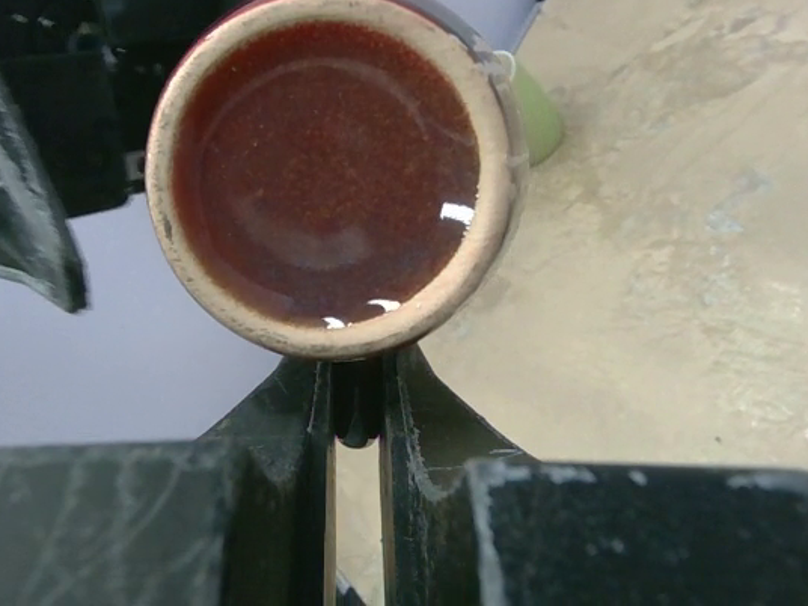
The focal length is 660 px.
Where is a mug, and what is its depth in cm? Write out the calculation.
Position in the image: (338, 149)
Edges: (200, 302), (472, 29)
Span in pixels = sqrt((472 - 200)^2 + (302 - 29)^2) = 385 px
Physical span ≈ 4.5 cm
Distance = focal length * physical span / span in pixels = 660 * 4.5 / 385 = 7.7 cm
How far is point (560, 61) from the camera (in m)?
0.73
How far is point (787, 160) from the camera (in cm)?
48.1
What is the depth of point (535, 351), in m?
0.57
